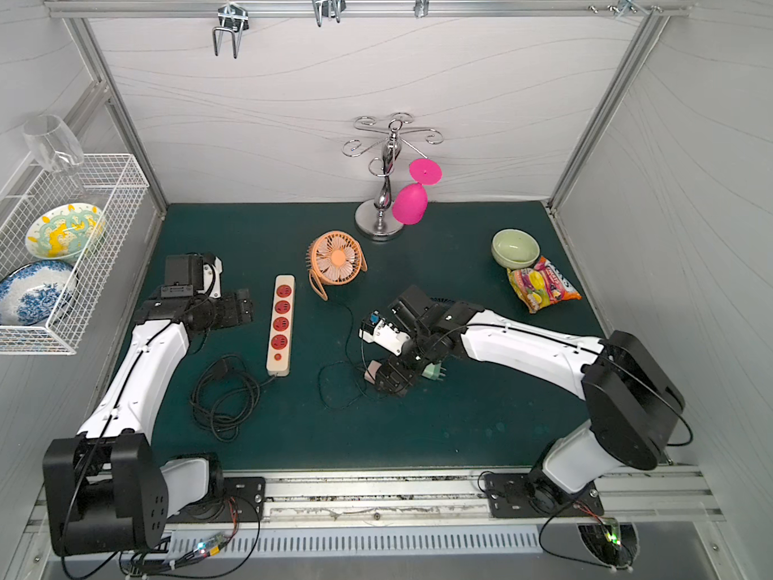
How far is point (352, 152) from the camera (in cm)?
96.7
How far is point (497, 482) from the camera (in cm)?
76.5
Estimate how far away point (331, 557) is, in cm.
69.8
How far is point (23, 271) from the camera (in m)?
0.633
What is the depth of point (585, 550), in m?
0.703
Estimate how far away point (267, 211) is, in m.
1.226
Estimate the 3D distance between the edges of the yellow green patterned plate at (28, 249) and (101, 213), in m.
0.119
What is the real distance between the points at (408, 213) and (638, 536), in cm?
74.8
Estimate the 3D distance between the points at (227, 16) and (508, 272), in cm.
85.7
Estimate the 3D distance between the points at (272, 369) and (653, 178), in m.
0.914
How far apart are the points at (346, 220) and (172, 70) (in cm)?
57.3
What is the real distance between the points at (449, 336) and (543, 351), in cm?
13.9
